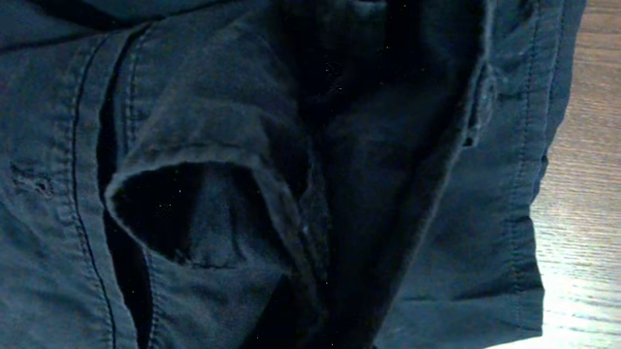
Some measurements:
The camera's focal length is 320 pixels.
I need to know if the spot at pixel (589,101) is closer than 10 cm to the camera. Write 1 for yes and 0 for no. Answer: 0
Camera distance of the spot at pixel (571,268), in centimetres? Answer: 19.7
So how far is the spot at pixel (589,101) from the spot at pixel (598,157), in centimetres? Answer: 3.4
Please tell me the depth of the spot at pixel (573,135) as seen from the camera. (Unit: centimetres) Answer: 17.5
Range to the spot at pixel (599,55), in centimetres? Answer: 16.5
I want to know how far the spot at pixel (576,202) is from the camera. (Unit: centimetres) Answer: 18.6
